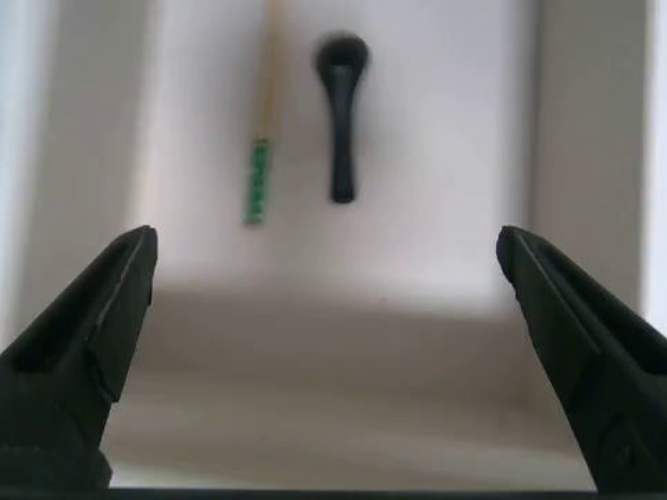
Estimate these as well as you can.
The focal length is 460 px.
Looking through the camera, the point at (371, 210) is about 383mm away.
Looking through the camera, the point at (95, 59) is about 301mm away.
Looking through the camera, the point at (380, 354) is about 370mm away.
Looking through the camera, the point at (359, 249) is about 378mm away.
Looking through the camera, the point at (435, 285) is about 375mm away.
